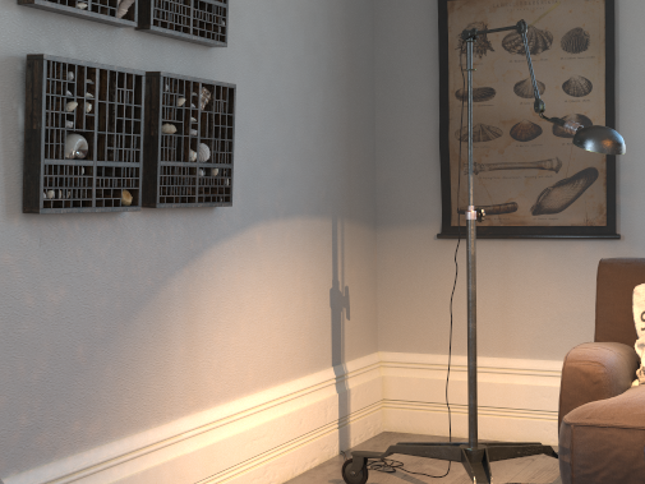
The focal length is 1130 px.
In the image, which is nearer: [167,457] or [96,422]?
[96,422]

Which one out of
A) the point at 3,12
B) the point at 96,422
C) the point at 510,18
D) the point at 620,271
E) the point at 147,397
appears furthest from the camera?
the point at 510,18

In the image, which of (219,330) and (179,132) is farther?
(219,330)

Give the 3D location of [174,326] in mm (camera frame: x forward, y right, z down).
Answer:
(3619, -474, 269)

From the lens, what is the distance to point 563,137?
4753mm

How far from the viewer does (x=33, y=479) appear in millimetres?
2972

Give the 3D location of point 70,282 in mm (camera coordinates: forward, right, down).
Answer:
(3132, -698, 113)

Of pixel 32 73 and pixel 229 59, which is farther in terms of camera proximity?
pixel 229 59

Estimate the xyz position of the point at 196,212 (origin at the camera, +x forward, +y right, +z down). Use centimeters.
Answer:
(373, -42, -10)

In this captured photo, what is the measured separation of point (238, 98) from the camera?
3.99 meters

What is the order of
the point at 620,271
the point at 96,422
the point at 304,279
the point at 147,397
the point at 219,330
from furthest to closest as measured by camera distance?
the point at 304,279 > the point at 620,271 > the point at 219,330 > the point at 147,397 > the point at 96,422

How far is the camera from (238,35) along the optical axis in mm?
3981

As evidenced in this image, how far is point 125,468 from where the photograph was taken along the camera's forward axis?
131 inches

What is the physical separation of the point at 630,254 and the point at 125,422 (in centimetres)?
233

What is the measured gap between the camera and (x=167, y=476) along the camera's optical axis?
3.51m

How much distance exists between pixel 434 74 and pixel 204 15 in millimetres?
1620

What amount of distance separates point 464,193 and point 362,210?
454mm

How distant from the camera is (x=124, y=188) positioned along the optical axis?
3.26 meters

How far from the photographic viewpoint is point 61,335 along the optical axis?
3.10m

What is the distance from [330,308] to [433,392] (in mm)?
688

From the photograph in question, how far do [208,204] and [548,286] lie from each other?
1.79 m

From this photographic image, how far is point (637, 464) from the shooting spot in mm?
3398

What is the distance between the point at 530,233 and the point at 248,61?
1518 mm
